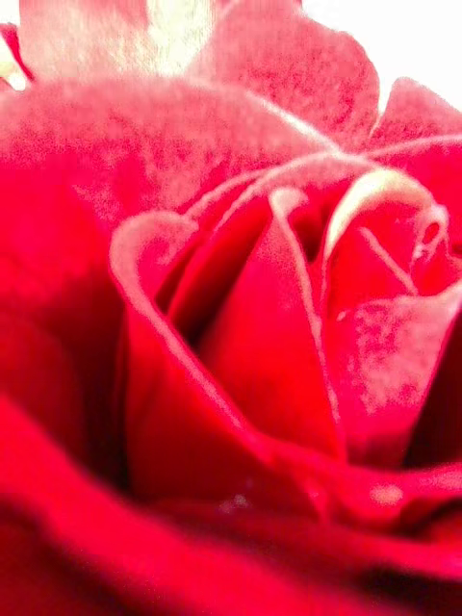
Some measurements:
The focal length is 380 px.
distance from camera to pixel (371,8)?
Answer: Depth: 235 mm.
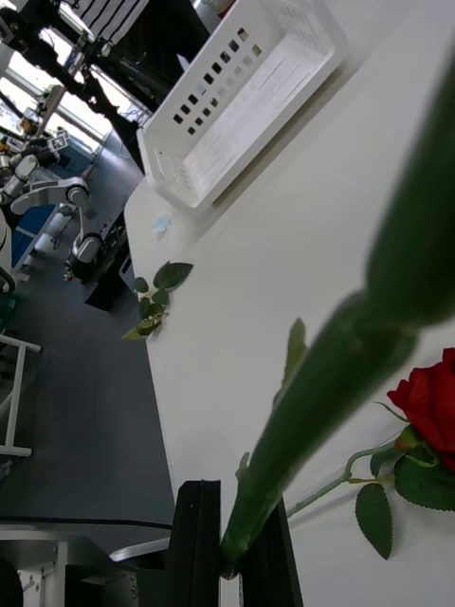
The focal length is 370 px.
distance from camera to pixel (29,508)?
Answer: Depth: 2428 mm.
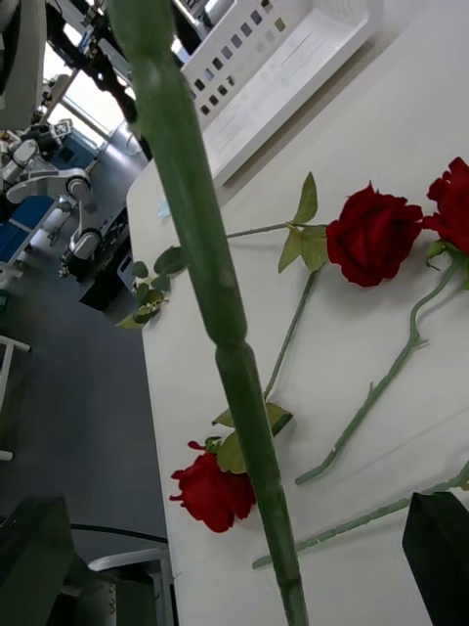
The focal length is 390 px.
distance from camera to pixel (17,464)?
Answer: Depth: 2560 mm.
